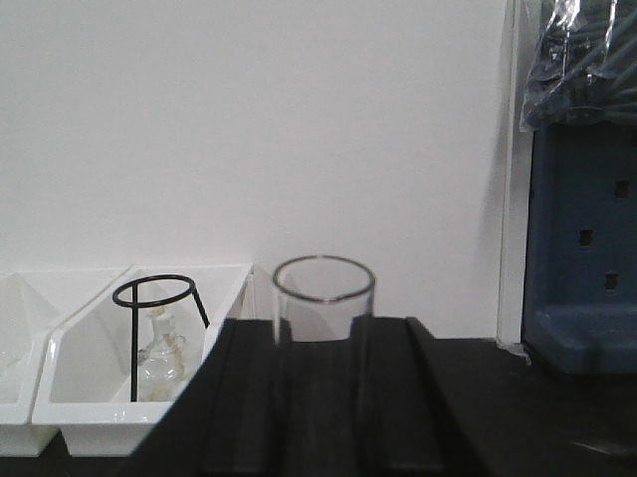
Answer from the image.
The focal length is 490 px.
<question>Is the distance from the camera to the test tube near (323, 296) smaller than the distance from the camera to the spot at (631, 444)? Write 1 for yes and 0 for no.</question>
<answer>1</answer>
